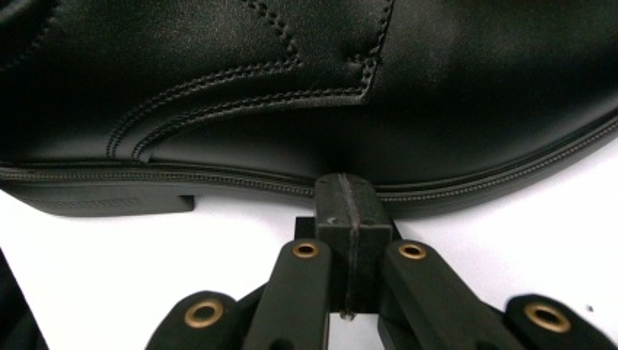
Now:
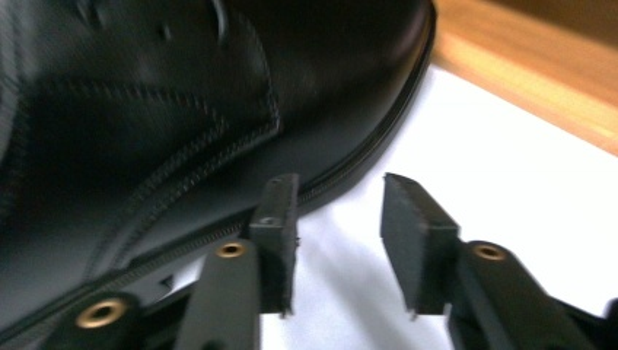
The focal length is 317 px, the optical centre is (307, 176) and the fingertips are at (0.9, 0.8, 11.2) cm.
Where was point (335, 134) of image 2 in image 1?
out of view
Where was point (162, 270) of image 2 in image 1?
[179, 22]
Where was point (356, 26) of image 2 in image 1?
out of view
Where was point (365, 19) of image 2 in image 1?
out of view
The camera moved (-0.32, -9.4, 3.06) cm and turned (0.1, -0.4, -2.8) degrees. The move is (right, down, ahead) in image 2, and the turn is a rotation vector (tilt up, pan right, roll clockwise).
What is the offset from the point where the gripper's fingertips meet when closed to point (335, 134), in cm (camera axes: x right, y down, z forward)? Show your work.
In image 1: out of view, so can't triangulate
Depth by eye ≈ 13.7 cm
Right of the camera = (x - centre x) * depth / focal length = (335 - 307) * 13.7 / 317 = 1.2 cm
Down from the camera = (y - centre y) * depth / focal length = (134 - 176) * 13.7 / 317 = -1.8 cm
From the fingertips = (right, down, depth) - fingertips = (1.2, -1.8, 13.7) - (0.9, 0.8, 11.2) = (0.3, -2.6, 2.5) cm
If I closed now, would that point be between the fingertips? no
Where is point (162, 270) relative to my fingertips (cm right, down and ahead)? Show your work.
In image 1: (179, 22)
Lens distortion: small
Without the rotation = (179, 22) rotated by (-0.1, 0.4, 2.8) degrees = (189, 17)
Parallax in y = 17 - 270 = -253 px
Pixels from centre = 17 - 176 = -159 px
Depth = (focal length * move down - pixels from centre * move ahead) / parallax = (317 * (-9.4) - (-159) * 3.06) / (-253) = (-2979.8 - (-486.54)) / (-253) = -2493.26 / (-253) = 9.9 cm
Right of the camera = (x - centre x) * depth / focal length = (162 - 307) * 9.9 / 317 = -4.5 cm
Down from the camera = (y - centre y) * depth / focal length = (270 - 176) * 9.9 / 317 = 2.9 cm
From the fingertips = (right, down, depth) - fingertips = (-4.5, 2.9, 9.9) - (0.9, 0.8, 11.2) = (-5.4, 2.1, -1.3) cm
If I closed now, would that point be between the fingertips? no
